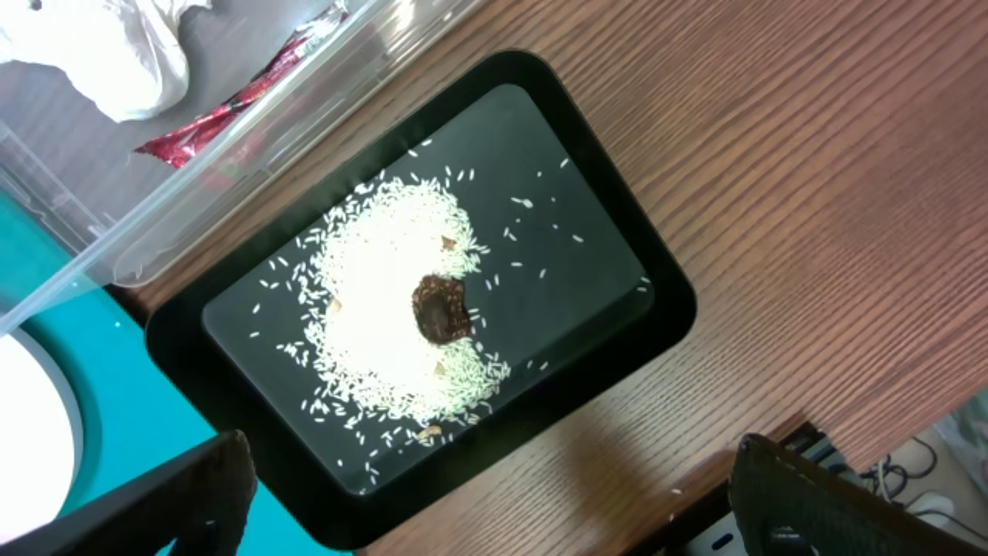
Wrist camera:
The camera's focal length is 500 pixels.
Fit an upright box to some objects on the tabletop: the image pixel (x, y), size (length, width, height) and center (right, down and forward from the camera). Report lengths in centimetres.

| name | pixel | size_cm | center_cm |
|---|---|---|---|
| black tray | [578, 289] | [27.8, 20.0, 3.1] | [-4.0, 2.1, 30.3] |

